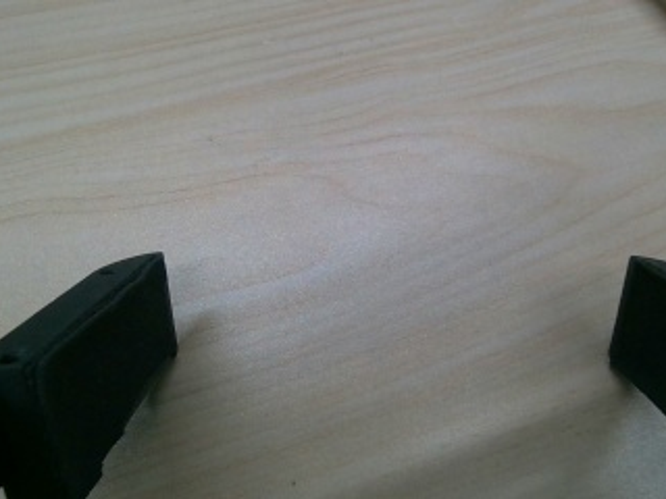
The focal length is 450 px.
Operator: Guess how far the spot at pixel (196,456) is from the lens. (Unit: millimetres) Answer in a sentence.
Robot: The camera is separated from the spot at pixel (196,456) by 91 millimetres.
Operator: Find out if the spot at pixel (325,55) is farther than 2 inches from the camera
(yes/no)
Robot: Yes
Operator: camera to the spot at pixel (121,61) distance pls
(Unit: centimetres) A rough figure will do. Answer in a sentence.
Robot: The spot at pixel (121,61) sits 14 centimetres from the camera.
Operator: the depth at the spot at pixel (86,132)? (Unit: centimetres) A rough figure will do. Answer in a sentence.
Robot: Measured from the camera, the spot at pixel (86,132) is 13 centimetres away.
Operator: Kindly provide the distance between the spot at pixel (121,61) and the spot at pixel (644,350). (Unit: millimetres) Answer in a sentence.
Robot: The distance from the spot at pixel (121,61) to the spot at pixel (644,350) is 153 millimetres.
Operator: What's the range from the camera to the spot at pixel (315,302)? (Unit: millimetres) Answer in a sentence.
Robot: Looking through the camera, the spot at pixel (315,302) is about 104 millimetres away.
